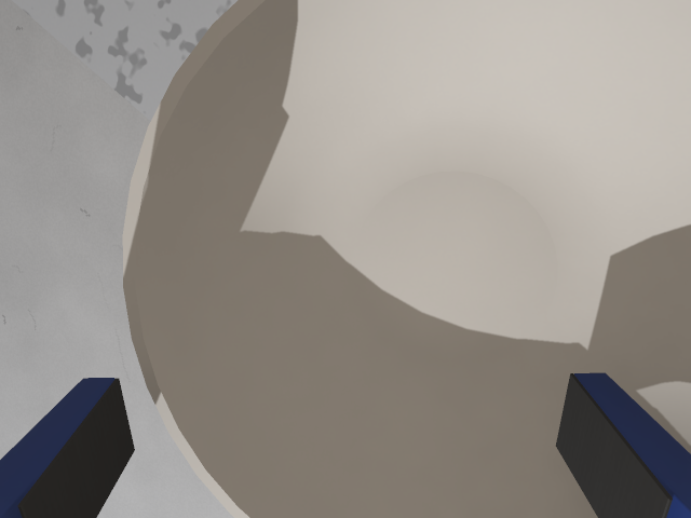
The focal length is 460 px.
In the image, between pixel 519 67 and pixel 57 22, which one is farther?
pixel 57 22

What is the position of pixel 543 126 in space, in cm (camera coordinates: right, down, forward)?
(4.2, -2.8, 9.7)

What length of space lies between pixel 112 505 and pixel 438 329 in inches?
5.64

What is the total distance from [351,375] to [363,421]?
12mm

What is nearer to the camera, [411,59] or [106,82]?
[411,59]

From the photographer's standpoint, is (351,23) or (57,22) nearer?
(351,23)

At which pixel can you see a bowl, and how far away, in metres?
[412,248], 0.114 metres

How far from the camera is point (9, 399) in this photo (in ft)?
0.566

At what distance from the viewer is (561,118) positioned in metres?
0.094

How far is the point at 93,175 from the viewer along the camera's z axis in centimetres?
14.1

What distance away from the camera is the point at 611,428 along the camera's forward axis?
0.078 metres

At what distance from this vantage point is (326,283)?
0.122 meters

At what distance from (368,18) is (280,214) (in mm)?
49

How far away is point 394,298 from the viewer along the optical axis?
118mm

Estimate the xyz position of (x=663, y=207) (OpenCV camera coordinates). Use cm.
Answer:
(6.3, -1.0, 9.0)

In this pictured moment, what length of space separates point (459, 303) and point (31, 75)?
0.471ft

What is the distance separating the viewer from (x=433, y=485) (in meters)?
0.111

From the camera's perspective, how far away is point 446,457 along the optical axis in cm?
11.4
